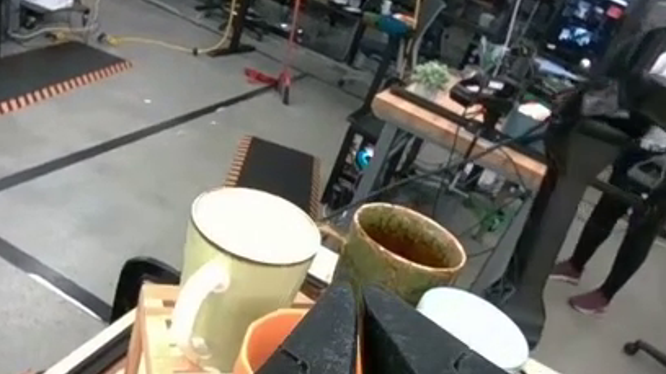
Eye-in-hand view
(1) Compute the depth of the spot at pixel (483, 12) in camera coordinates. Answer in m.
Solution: 4.689
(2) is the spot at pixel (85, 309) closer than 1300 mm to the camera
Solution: No
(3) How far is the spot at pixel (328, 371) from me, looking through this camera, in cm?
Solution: 6.6
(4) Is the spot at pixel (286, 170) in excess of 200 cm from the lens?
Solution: Yes
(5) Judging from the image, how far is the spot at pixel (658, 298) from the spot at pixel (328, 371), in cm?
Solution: 410.4
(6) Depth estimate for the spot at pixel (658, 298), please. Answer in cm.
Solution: 350.2
